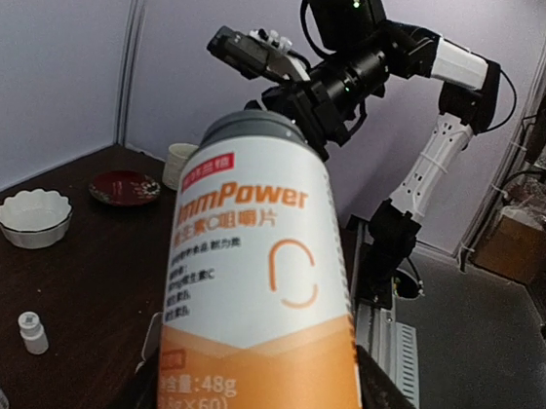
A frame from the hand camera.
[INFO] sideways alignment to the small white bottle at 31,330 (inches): left: 9.7
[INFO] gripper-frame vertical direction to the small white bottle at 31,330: down
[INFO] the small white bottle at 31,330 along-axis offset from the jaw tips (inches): 5.1
